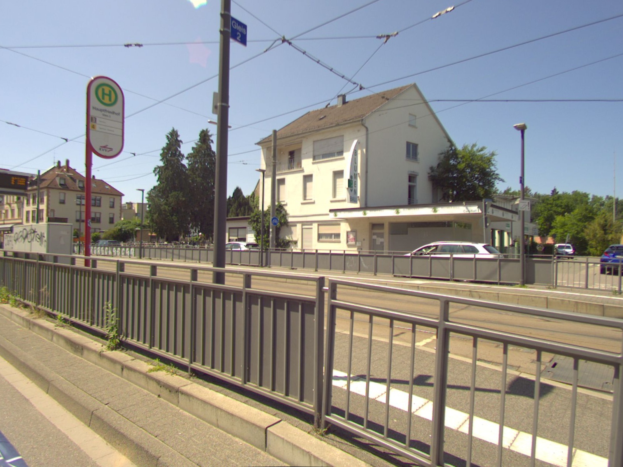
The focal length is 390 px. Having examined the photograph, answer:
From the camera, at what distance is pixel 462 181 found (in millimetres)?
30900

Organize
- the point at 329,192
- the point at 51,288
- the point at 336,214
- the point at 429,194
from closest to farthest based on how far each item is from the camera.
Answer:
1. the point at 51,288
2. the point at 336,214
3. the point at 329,192
4. the point at 429,194

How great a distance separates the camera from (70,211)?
75.1m

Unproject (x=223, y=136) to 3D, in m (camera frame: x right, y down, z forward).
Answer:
(-0.78, -0.83, 3.38)

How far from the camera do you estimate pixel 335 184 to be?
29872 millimetres

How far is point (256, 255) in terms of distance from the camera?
18998 mm

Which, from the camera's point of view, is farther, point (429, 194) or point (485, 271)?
point (429, 194)

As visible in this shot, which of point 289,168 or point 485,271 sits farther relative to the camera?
point 289,168

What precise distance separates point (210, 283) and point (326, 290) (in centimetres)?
452

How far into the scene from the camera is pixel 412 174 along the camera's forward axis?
31292mm

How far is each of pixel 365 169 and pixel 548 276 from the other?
17.9 metres

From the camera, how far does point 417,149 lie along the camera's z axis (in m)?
32.1

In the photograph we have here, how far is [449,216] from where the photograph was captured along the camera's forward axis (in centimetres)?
2428

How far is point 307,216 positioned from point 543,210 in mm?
63972

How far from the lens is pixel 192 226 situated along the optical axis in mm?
51644

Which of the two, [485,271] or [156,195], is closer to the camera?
[485,271]

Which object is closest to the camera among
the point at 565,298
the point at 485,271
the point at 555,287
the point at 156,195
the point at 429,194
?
the point at 565,298

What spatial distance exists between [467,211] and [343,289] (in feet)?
39.5

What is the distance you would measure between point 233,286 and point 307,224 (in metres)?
18.4

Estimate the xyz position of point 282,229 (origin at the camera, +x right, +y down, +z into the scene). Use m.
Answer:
(-2.50, -0.30, 33.04)

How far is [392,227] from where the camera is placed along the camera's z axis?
2661 centimetres

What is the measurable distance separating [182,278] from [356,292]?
25.9ft

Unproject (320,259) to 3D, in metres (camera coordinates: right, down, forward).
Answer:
(0.36, 1.07, 16.51)
